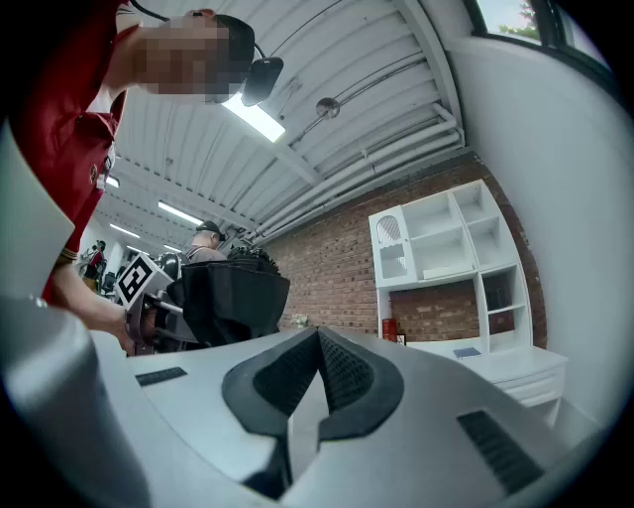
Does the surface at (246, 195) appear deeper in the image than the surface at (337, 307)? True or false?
true
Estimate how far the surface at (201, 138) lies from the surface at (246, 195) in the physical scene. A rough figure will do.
1.2 m
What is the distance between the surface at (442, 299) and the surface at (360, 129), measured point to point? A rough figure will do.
1.9 m
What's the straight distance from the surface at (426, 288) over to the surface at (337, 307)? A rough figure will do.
0.9 m
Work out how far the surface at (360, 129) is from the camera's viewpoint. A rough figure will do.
1.4 m
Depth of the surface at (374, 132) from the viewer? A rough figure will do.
1.4 m
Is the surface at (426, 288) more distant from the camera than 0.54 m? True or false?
true
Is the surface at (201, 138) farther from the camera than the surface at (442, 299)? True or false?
true
